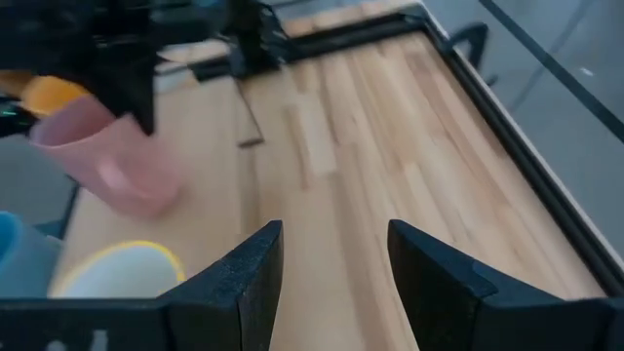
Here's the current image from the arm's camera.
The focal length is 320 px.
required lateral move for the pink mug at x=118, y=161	left
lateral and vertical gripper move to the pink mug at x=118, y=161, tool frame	16.3 centimeters to the left, then 2.0 centimeters down
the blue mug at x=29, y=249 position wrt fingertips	29.1 centimeters to the left, then 12.2 centimeters down, then 17.4 centimeters forward
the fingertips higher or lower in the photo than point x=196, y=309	higher
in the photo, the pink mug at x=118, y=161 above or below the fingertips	above
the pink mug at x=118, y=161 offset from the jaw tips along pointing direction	14.6 centimeters
